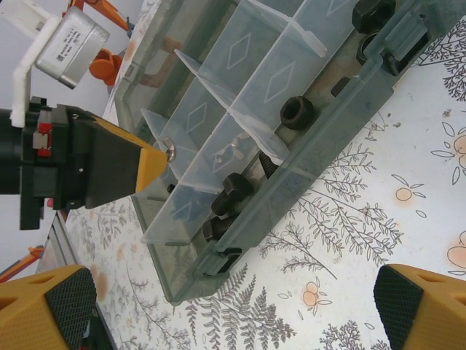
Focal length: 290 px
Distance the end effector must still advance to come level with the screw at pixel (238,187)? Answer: About 0.14 metres, forward only.
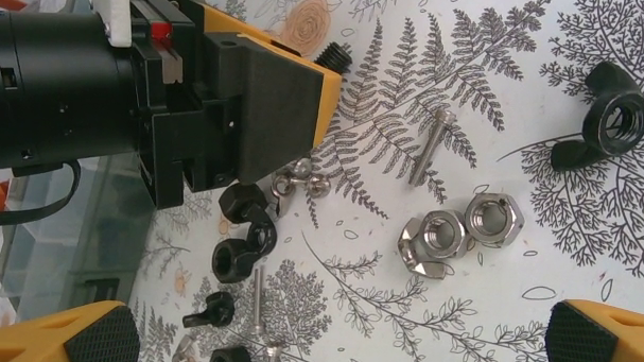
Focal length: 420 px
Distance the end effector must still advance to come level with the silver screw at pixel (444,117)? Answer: About 0.10 metres, forward only.
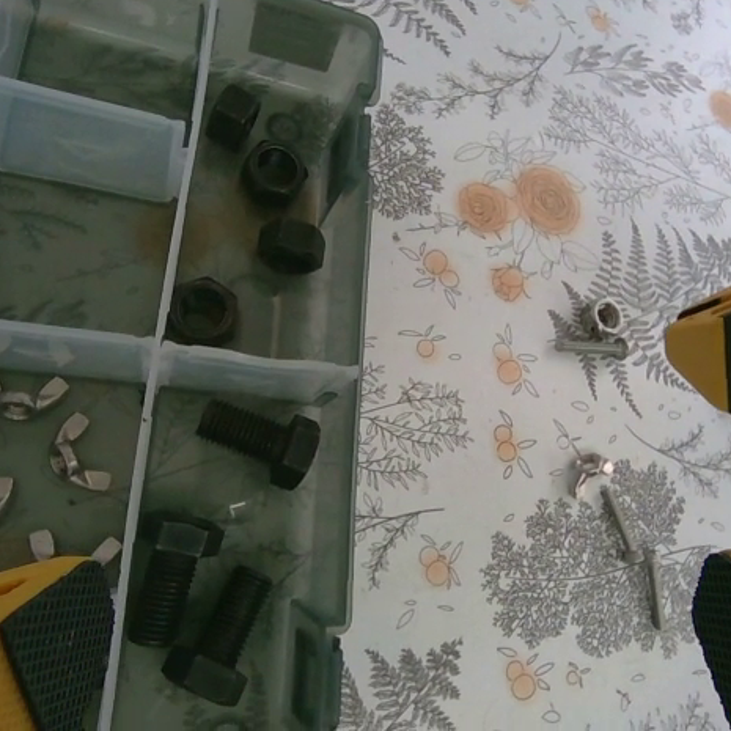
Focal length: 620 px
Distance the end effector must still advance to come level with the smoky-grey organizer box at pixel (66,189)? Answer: About 0.17 metres, forward only.
